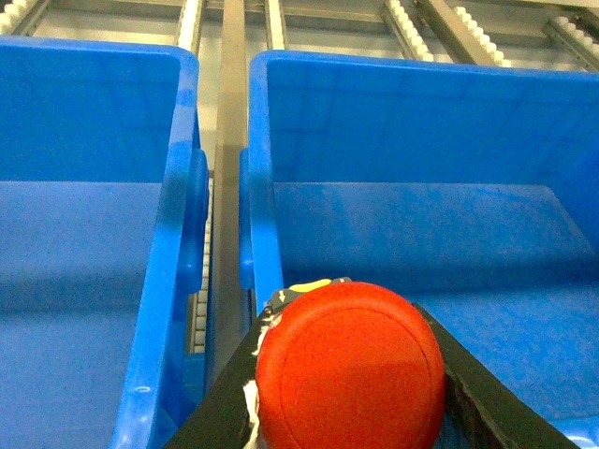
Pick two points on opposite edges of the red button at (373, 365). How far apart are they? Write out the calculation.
Physical span: about 3.4 cm
Edge pixels: (256, 365), (444, 365)
Span in pixels = 444 - 256 = 188 px
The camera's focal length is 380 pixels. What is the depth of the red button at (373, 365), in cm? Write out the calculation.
Depth = focal length * physical span / span in pixels = 380 * 3.4 / 188 = 6.9 cm
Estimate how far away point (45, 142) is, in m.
0.362
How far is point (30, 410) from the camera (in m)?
0.286
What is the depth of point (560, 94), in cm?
39.0
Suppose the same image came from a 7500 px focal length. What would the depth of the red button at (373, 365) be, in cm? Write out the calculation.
Depth = focal length * physical span / span in pixels = 7500 * 3.4 / 188 = 135.6 cm
